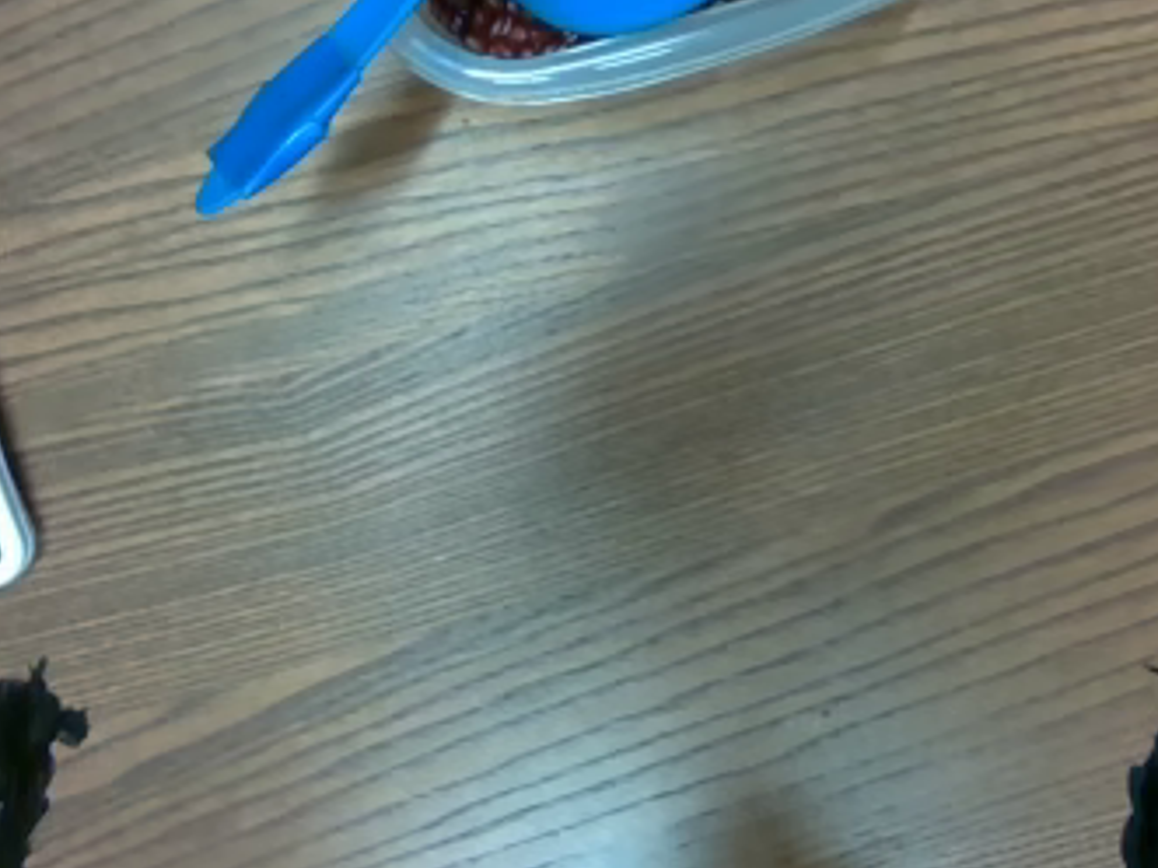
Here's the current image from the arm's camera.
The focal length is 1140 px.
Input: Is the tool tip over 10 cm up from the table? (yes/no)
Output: Yes.
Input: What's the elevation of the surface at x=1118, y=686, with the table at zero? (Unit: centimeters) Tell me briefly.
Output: It's 0.0 cm up.
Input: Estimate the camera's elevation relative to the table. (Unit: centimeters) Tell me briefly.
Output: The camera is at 35.0 cm.
